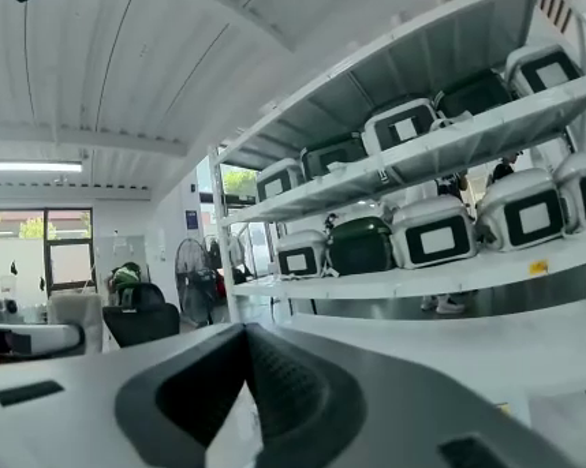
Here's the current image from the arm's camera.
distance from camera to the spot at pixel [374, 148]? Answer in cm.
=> 81.2 cm from the camera.
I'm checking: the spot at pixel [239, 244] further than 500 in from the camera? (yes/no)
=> No.
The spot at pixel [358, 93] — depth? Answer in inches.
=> 35.7 in or so.
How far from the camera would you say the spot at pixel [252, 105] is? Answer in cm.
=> Approximately 188.0 cm.
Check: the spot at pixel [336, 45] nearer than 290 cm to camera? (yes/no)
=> Yes.
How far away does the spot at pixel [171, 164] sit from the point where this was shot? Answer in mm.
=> Roughly 2866 mm.
